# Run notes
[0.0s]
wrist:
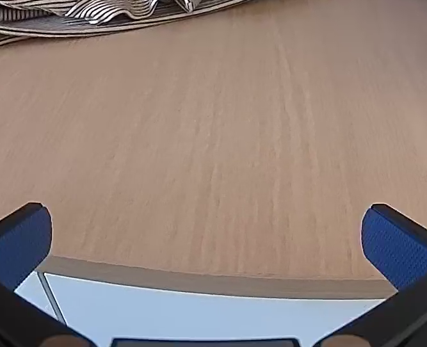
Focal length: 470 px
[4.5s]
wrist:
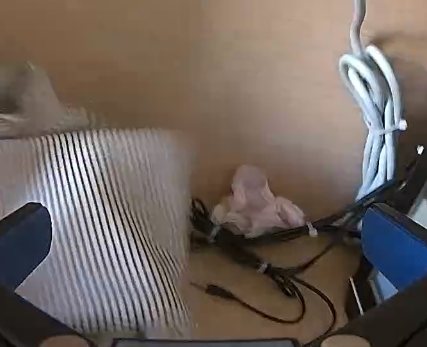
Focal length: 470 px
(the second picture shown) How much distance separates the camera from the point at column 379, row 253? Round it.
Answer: 12 cm
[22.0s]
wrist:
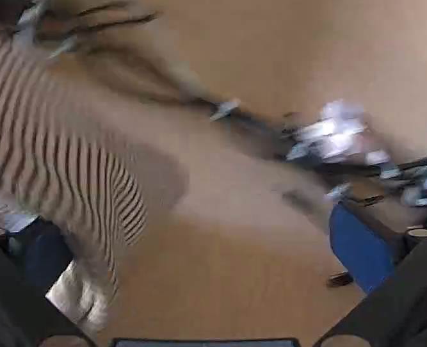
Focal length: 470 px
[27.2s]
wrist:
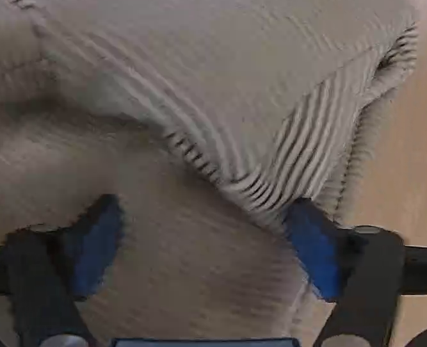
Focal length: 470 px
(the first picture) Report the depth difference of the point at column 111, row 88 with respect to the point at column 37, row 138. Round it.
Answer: 4 cm
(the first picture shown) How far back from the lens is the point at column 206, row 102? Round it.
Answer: 30 cm
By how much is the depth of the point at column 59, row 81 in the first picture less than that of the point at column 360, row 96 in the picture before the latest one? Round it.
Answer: 8 cm
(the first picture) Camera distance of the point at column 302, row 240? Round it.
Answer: 21 cm
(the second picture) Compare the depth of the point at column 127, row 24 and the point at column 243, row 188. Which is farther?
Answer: The point at column 243, row 188
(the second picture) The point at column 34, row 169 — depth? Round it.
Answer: 14 cm
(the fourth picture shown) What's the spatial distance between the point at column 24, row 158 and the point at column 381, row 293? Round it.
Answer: 12 cm
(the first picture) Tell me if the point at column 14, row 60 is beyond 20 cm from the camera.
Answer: Yes
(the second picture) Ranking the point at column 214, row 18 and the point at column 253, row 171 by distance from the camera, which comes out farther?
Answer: The point at column 253, row 171
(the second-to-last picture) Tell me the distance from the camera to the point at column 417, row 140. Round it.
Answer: 41 cm
